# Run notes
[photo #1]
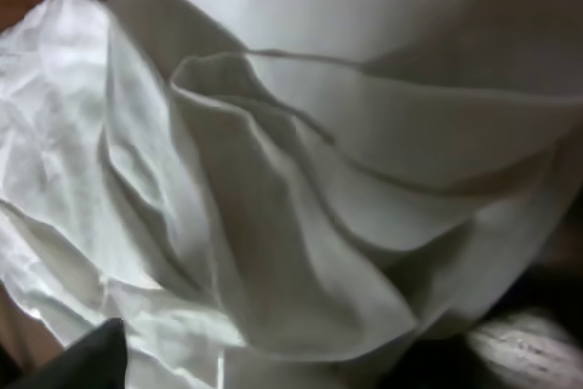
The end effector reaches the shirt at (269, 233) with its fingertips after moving 0.4 centimetres right, 3.0 centimetres up and 0.4 centimetres forward.
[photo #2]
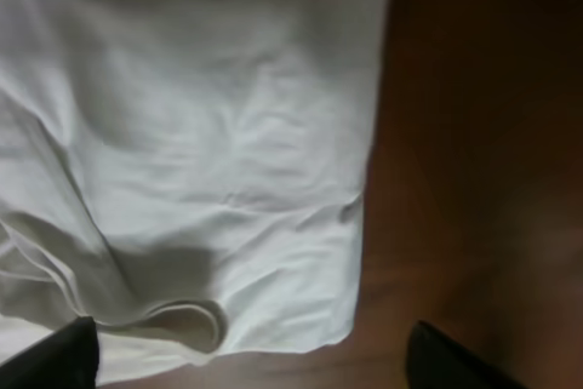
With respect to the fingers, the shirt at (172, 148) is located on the left.
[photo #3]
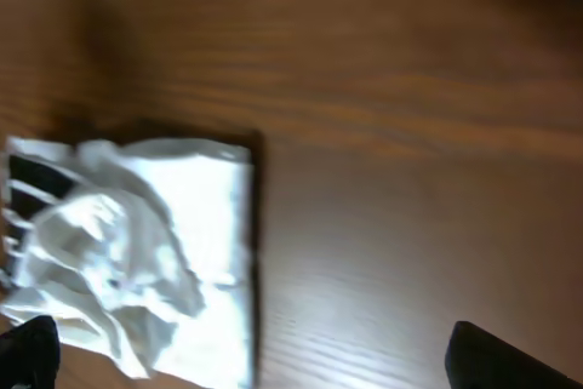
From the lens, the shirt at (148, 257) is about 30.0 centimetres away.
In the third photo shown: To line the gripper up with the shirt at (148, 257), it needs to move 8.1 centimetres left.
